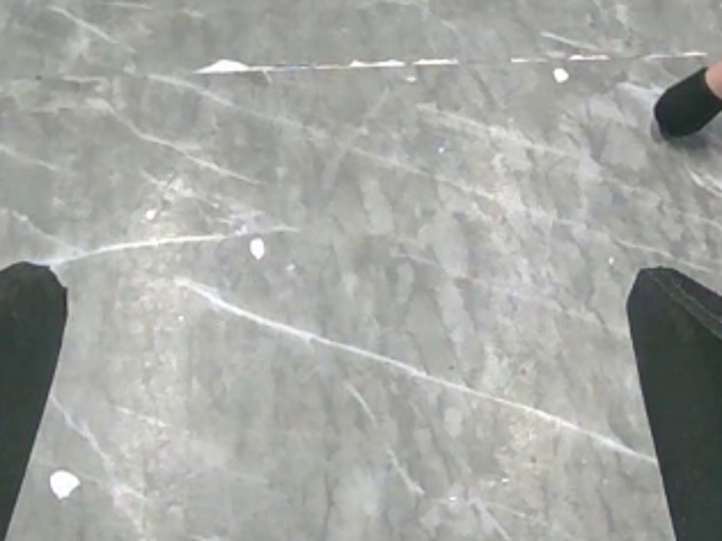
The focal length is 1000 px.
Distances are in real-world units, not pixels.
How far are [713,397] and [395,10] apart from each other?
0.34m

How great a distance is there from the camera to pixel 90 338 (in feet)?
1.21

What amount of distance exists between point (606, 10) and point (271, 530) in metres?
0.25

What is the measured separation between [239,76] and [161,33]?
4.5cm

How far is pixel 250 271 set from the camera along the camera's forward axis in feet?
1.23

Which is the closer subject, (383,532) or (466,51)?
(383,532)

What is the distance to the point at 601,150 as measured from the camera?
387mm

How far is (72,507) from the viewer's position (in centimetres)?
34.3

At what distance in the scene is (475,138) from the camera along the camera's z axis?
39.3cm

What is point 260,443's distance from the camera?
0.35 meters

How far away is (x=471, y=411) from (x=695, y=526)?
0.22 meters

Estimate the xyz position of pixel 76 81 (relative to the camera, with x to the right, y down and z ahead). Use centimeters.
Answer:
(-12.1, -8.1, 42.0)

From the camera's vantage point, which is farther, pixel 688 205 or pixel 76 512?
pixel 688 205

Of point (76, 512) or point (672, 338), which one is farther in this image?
point (76, 512)

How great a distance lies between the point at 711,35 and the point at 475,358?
0.573 feet

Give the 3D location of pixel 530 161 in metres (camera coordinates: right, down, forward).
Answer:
(0.067, -0.043, 0.387)

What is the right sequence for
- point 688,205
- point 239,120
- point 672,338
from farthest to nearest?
point 239,120, point 688,205, point 672,338

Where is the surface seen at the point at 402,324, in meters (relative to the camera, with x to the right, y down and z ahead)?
(0.015, 0.019, 0.362)

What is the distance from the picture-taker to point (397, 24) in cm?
42.1

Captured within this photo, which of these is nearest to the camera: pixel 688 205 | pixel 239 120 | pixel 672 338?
pixel 672 338

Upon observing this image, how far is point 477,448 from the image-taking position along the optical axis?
0.34 meters

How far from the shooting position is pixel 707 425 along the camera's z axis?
0.389 ft

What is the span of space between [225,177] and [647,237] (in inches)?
6.46
